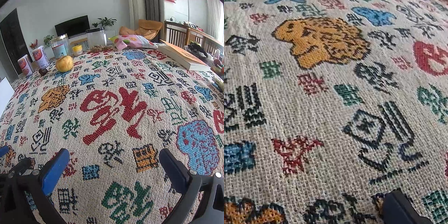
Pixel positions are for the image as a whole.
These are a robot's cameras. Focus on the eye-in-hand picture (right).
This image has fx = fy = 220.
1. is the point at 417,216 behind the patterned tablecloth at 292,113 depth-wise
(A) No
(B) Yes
A
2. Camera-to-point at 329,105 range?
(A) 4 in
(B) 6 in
B
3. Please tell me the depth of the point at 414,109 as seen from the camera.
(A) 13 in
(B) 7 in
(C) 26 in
B
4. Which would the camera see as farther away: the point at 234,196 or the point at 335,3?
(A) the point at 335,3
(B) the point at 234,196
A
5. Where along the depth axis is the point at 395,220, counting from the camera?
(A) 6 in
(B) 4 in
B
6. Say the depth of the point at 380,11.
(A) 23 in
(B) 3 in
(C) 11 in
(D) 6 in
C
